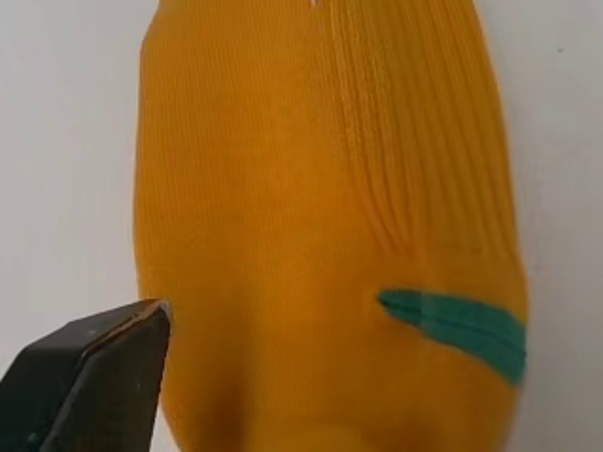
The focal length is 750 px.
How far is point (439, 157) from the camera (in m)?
0.12
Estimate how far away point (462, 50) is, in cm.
13.7
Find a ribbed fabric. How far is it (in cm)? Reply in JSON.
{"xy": [326, 156], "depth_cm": 12.1}
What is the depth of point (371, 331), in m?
0.11
